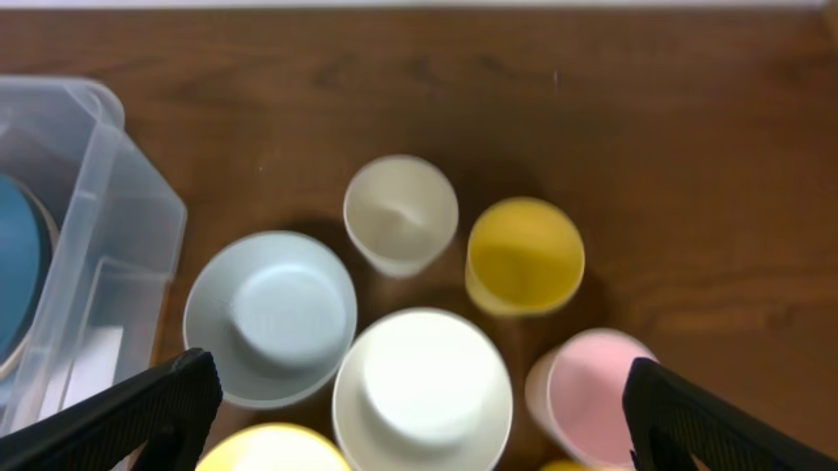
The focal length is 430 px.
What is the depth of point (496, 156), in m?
0.400
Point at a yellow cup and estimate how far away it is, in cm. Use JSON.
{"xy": [271, 446], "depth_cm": 30.5}
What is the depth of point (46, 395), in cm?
20.1
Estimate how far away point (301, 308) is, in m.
0.345
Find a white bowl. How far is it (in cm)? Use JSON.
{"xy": [271, 308], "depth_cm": 34.4}
